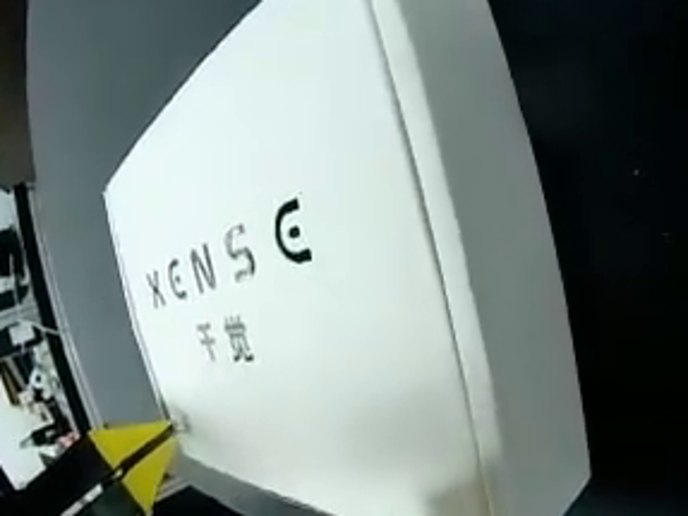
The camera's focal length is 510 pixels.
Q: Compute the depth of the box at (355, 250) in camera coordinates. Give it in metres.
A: 0.099
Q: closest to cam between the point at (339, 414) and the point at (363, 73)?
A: point at (363, 73)
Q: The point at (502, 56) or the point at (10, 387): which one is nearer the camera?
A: point at (502, 56)
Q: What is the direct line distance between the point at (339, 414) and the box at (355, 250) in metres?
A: 0.041
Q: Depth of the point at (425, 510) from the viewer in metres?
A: 0.100
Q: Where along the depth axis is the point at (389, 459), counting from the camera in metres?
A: 0.105
